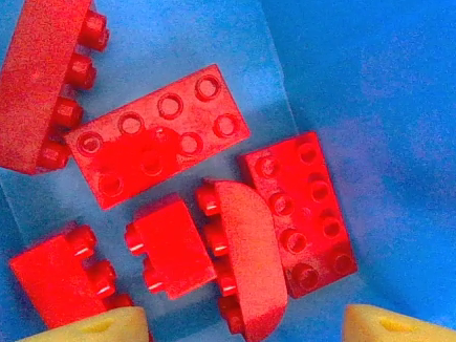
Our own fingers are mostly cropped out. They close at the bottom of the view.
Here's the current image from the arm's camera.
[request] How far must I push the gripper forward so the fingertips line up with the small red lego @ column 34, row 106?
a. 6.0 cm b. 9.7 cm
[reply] a. 6.0 cm
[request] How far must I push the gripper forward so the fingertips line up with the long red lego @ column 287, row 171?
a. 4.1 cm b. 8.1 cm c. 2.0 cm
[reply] b. 8.1 cm
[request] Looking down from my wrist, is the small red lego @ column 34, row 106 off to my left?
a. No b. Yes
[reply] b. Yes
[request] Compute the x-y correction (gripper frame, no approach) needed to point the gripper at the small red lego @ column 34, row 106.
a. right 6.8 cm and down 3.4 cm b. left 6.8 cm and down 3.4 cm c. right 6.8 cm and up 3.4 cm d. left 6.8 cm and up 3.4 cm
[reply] d. left 6.8 cm and up 3.4 cm
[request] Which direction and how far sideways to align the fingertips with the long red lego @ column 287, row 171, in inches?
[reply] Right 0.7 in.
